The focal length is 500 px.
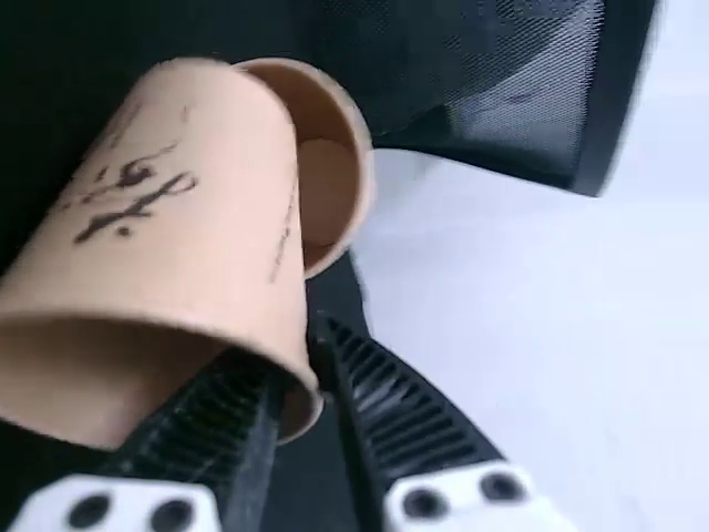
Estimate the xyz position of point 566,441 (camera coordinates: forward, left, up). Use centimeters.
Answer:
(65.6, -28.3, -23.6)

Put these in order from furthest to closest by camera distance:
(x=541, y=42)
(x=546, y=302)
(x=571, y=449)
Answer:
(x=546, y=302), (x=571, y=449), (x=541, y=42)

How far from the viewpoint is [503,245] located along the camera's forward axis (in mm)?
802

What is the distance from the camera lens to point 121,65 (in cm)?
16.6

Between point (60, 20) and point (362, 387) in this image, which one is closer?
point (362, 387)

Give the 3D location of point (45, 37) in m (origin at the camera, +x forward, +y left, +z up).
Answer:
(0.141, 0.085, 0.062)

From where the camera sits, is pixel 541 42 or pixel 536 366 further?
pixel 536 366

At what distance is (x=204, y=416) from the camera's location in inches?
3.82

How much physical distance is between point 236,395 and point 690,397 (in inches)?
27.92

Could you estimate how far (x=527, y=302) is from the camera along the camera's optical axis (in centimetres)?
75.2

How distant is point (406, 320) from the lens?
2.654 ft

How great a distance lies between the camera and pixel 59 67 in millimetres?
144

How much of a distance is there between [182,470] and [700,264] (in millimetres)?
791

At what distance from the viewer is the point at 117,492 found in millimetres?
75

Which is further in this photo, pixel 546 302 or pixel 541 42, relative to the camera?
pixel 546 302

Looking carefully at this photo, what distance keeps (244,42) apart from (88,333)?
6.16 inches

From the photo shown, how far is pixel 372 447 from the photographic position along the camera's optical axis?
0.091 m

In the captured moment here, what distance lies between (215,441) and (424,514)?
39 mm

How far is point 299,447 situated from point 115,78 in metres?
0.189

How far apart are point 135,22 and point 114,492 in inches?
6.17

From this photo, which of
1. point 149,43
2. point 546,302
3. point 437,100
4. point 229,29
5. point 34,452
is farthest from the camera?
point 546,302

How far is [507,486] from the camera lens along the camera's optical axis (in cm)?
8.1

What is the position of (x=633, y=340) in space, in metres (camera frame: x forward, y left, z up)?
(0.680, -0.383, -0.109)
